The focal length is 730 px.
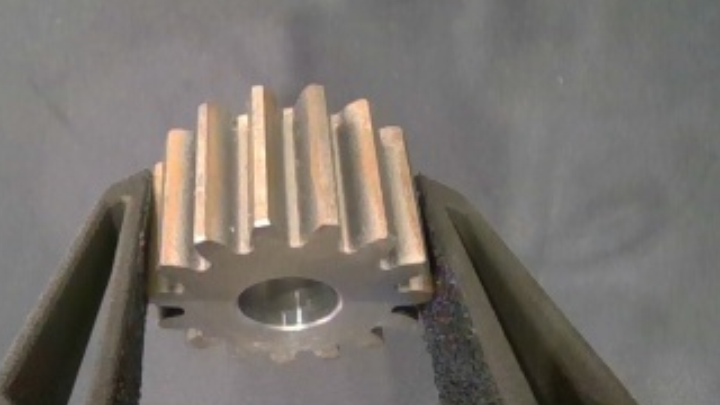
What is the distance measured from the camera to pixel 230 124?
4.45 inches

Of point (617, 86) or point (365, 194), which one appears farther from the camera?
point (617, 86)

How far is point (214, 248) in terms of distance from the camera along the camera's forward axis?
0.10 meters

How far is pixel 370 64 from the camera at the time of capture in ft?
0.93

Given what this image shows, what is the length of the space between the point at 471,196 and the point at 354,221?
0.20m

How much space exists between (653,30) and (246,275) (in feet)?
0.75

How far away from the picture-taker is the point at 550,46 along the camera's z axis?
0.936 feet

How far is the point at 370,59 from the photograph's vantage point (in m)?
0.28

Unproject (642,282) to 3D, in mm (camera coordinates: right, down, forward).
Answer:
(109, 32, 314)

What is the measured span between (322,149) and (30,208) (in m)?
0.23

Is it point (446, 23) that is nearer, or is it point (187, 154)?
point (187, 154)

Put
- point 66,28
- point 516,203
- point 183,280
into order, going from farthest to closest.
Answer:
point 516,203
point 66,28
point 183,280

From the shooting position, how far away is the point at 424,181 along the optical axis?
0.12 metres

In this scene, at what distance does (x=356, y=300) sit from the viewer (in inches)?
4.43

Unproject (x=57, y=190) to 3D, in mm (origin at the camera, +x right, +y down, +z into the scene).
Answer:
(-127, -6, 291)

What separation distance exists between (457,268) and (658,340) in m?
0.25

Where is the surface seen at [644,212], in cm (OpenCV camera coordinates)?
(10.7, 0.4, 30.6)

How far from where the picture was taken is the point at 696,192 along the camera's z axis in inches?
11.99

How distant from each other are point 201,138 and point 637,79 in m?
0.22

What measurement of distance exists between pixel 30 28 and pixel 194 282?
215mm

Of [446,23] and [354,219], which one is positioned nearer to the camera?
[354,219]

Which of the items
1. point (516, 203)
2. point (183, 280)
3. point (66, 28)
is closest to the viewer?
point (183, 280)

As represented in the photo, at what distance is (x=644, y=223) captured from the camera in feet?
1.01
